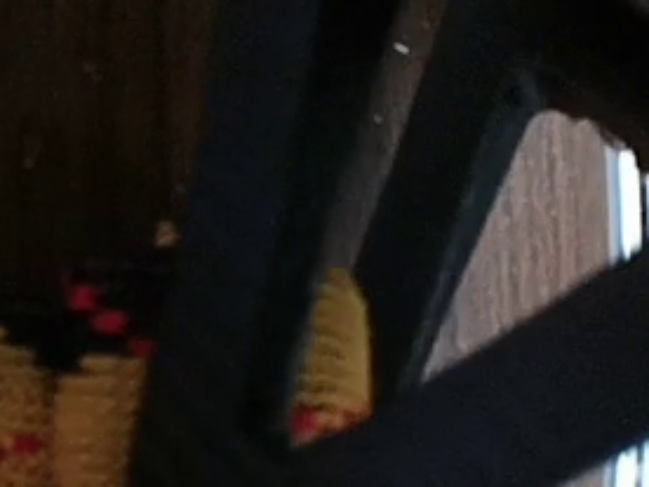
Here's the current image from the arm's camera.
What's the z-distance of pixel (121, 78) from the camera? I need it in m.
0.085 meters
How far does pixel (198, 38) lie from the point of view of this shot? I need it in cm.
9.3 centimeters
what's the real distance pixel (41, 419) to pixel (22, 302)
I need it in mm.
12 millimeters
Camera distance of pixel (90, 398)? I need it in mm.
61 millimeters
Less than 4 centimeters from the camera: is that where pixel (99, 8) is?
no
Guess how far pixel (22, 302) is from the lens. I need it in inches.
2.9 inches
